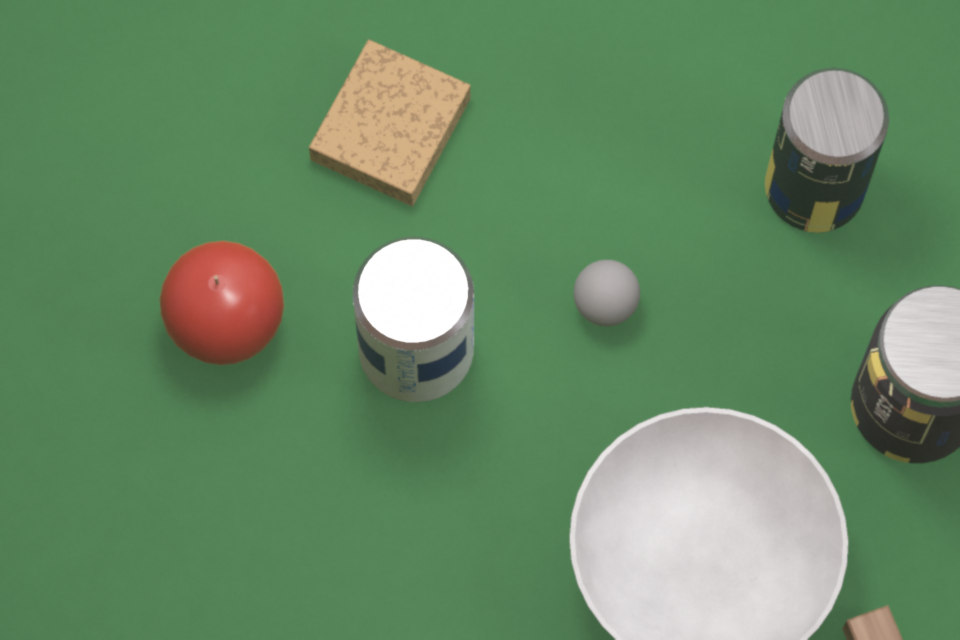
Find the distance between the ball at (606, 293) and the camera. 1.83 meters from the camera.
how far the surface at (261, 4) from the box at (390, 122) Around 0.13 meters, point to point.
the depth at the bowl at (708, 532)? About 1.82 meters from the camera.
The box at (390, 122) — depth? Roughly 1.89 meters from the viewpoint.
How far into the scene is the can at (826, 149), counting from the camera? Estimated at 1.78 meters.
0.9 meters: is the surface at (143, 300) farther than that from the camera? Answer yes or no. Yes
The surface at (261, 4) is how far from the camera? 1.94 meters from the camera.
